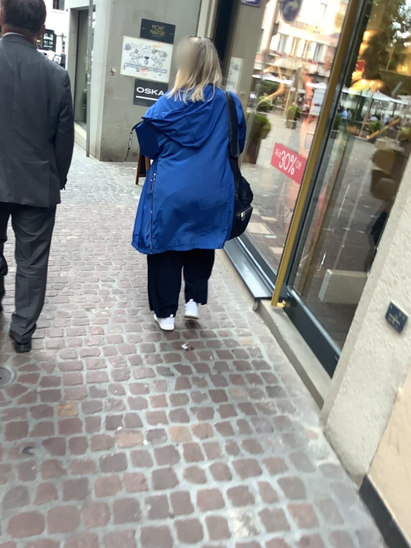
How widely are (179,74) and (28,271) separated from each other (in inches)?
48.1

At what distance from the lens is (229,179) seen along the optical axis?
236 cm

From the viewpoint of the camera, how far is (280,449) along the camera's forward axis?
6.28 ft

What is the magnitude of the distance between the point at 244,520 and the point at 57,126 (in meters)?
1.78

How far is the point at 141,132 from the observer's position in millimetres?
2338

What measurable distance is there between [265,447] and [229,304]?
54.2 inches

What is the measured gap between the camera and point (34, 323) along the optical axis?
2533 mm

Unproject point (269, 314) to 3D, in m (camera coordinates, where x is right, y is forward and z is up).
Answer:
(0.43, 2.98, -0.31)

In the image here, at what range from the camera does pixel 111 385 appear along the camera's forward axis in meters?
2.19

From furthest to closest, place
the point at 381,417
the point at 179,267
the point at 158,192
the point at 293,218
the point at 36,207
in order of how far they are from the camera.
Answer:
the point at 293,218
the point at 179,267
the point at 158,192
the point at 36,207
the point at 381,417

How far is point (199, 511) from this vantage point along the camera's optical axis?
158cm

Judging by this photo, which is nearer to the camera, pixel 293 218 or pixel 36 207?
pixel 36 207

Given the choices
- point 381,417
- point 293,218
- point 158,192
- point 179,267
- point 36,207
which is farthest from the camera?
point 293,218

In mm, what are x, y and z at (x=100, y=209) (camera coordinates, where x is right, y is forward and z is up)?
(-1113, 4848, 622)

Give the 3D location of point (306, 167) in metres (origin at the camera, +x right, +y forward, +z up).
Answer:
(0.59, 2.65, 0.59)

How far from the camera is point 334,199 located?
279cm

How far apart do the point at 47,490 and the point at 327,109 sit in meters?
2.32

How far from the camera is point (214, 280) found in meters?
3.58

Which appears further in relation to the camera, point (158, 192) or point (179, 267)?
point (179, 267)

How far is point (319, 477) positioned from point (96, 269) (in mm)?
2261

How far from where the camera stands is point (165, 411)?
2.06 metres

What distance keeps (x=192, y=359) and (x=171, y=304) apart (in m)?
0.43

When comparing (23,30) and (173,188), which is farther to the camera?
(173,188)
